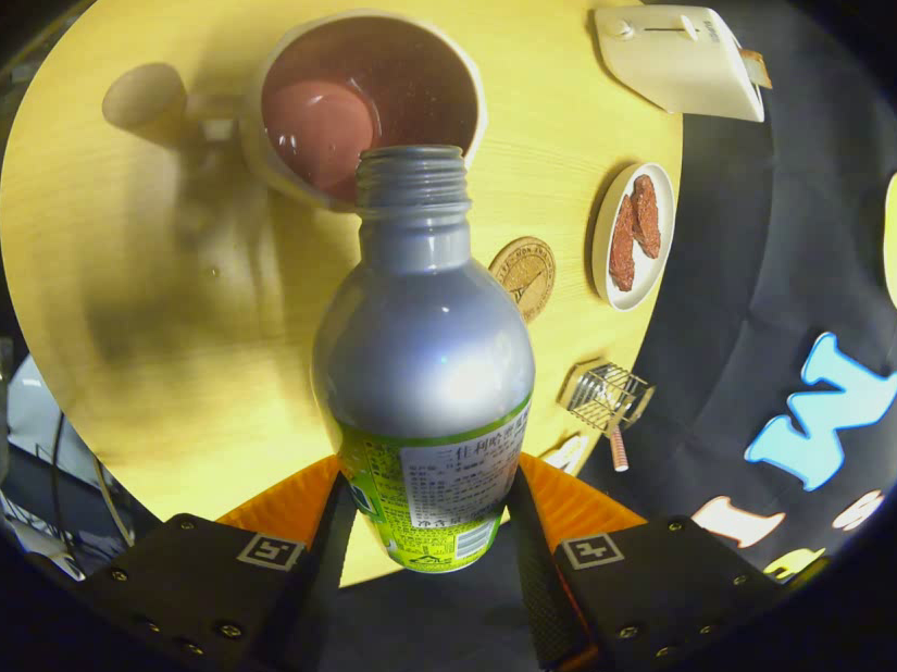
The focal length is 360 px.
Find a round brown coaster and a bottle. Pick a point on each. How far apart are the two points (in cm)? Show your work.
Round brown coaster: at (524, 276), depth ≈ 30.7 cm
Bottle: at (422, 369), depth ≈ 7.3 cm
Offset across the image ≈ 10.0 cm
Depth offset = 30.7 - 7.3 = 23.4 cm
Straight-line distance = √(offset across the image² + depth offset²) = √(10.0² + 23.4²) = 25.4 cm
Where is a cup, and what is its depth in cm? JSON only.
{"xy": [364, 108], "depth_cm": 17.3}
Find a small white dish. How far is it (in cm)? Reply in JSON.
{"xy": [633, 235], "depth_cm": 38.4}
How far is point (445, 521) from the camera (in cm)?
9.5
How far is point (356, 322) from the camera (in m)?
0.08
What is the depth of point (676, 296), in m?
0.57
